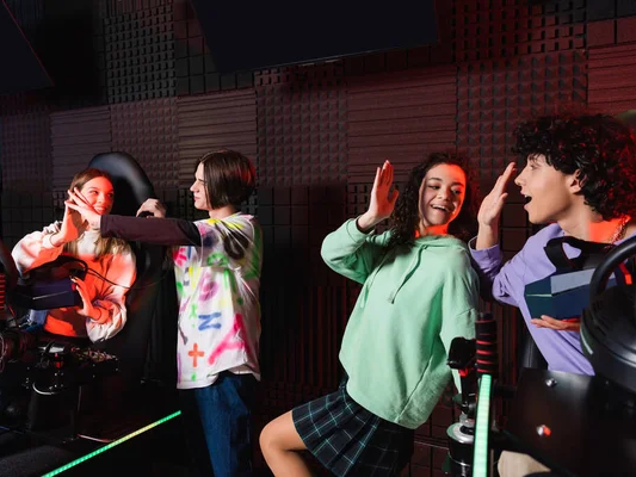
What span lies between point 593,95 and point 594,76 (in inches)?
3.1

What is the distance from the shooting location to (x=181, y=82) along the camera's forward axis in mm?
3305

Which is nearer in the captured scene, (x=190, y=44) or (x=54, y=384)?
(x=54, y=384)

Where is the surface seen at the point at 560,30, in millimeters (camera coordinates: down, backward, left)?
(-888, -2292, -1032)

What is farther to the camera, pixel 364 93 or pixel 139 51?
pixel 139 51

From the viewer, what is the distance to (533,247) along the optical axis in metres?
1.76

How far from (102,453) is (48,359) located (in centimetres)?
52

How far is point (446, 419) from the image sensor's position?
262 centimetres

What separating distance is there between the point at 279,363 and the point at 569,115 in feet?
6.78

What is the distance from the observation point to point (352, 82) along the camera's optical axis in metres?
2.78

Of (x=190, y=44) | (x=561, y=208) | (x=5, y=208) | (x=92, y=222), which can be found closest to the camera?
(x=561, y=208)

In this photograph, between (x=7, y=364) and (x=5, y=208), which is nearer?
(x=7, y=364)

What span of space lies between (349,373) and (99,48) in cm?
289

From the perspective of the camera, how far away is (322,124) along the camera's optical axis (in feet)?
9.43

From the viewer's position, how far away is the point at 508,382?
2.50 m

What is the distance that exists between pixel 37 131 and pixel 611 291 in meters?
4.11

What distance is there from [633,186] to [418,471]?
1808 millimetres

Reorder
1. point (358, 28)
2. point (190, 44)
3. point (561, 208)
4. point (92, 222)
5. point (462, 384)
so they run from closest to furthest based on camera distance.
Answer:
point (462, 384) → point (561, 208) → point (92, 222) → point (358, 28) → point (190, 44)

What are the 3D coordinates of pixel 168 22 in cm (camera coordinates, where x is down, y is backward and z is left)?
(-135, -331, 93)

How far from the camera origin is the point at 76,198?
7.54 feet

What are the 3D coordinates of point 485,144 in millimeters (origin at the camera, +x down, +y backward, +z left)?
(-433, -2478, -772)

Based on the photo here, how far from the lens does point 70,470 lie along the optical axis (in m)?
2.34

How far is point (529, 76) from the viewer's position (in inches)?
93.2
